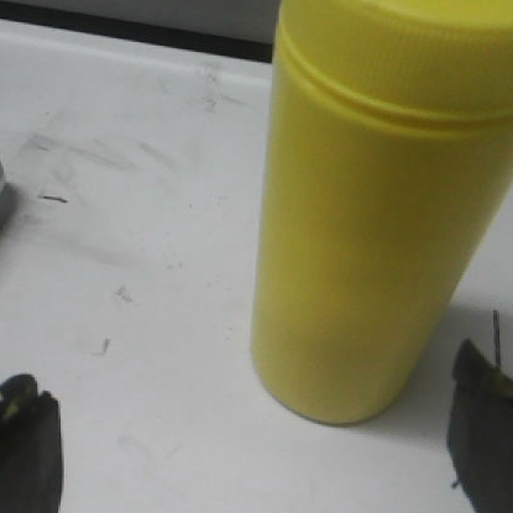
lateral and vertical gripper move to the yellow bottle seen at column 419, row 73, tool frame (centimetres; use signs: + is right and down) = 2.9, -6.2
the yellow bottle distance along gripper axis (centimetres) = 1.6
